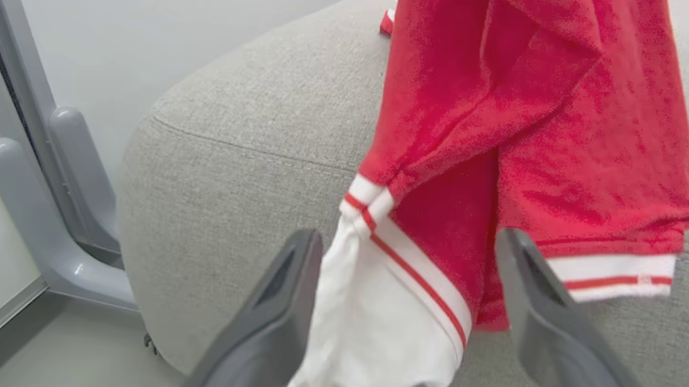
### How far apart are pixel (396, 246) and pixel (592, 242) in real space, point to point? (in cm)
7.4 centimetres

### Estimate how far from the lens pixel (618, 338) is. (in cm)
20.8 centimetres

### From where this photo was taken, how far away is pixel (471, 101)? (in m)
0.164 metres

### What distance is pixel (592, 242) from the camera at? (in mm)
154 millimetres

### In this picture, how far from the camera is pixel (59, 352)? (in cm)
57.8 centimetres

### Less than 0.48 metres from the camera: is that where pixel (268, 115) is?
Yep

